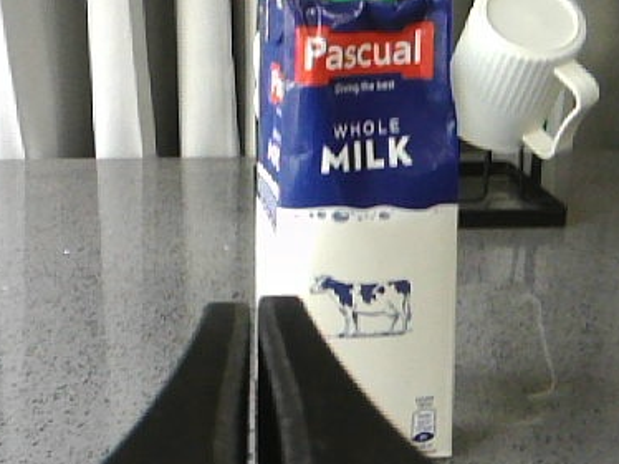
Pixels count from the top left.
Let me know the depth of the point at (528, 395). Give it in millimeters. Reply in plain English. Measured from the camera, the point at (528, 395) is 395 mm away.
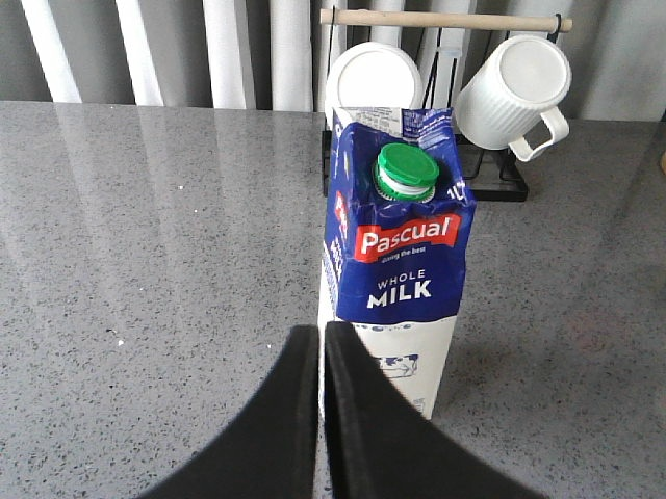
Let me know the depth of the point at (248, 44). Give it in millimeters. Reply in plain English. Measured from the camera, the point at (248, 44) is 683 mm away.
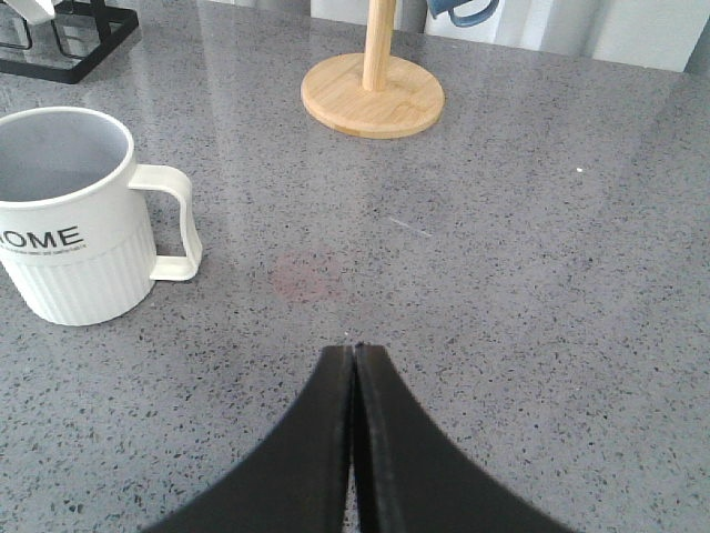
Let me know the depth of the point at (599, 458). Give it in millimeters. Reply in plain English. Measured from the camera, the point at (599, 458) is 283 mm away.
